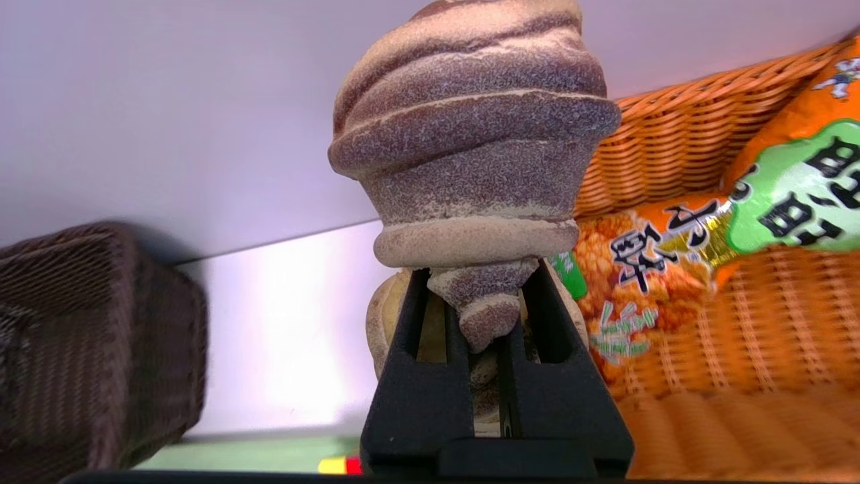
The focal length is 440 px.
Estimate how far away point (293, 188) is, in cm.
31.3
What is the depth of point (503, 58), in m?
0.08
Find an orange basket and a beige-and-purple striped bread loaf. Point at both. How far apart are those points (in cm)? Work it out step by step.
Orange basket: at (739, 397), depth ≈ 24.1 cm
Beige-and-purple striped bread loaf: at (476, 115), depth ≈ 7.4 cm
Gap in the image plane ≈ 19.5 cm
Depth gap = 24.1 - 7.4 = 16.7 cm
Distance = sqrt(gap in the image plane^2 + depth gap^2) = sqrt(19.5^2 + 16.7^2) = 25.7 cm
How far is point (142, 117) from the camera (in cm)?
23.4
